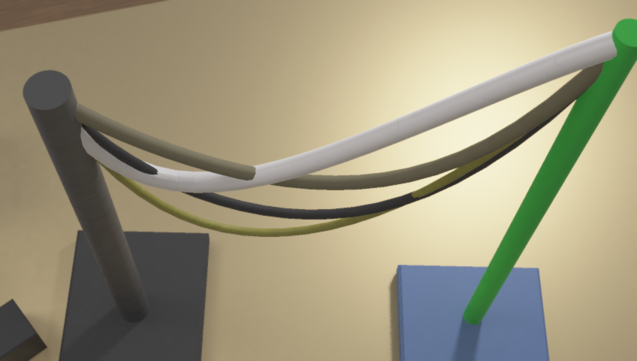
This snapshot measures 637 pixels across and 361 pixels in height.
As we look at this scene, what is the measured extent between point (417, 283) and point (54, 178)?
281mm

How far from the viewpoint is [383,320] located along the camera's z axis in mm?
637

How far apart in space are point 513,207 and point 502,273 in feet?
0.497

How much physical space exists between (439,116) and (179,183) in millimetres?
137

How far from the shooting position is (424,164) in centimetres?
44.0

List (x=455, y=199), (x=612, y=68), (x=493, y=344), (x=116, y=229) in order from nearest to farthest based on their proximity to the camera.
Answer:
(x=612, y=68) → (x=116, y=229) → (x=493, y=344) → (x=455, y=199)

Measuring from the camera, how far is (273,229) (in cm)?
50.6

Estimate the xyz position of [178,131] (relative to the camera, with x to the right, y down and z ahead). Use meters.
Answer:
(-0.109, -0.038, 0.703)

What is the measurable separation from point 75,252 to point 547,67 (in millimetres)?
392

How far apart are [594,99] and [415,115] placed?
76mm

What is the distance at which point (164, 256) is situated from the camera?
637 mm

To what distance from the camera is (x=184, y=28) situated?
749 millimetres

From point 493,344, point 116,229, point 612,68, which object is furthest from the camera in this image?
point 493,344

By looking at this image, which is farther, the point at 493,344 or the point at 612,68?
the point at 493,344

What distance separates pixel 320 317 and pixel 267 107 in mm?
179

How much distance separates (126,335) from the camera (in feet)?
1.997

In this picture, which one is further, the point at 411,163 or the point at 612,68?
the point at 411,163

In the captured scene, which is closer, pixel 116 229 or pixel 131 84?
pixel 116 229

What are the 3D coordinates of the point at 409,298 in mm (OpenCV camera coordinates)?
(63, 82, 629)

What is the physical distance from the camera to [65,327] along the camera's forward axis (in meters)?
0.610

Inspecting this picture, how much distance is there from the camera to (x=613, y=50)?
348 mm

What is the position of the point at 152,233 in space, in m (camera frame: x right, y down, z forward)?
(-0.118, 0.038, 0.645)

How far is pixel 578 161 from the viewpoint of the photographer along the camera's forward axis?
2.312 ft
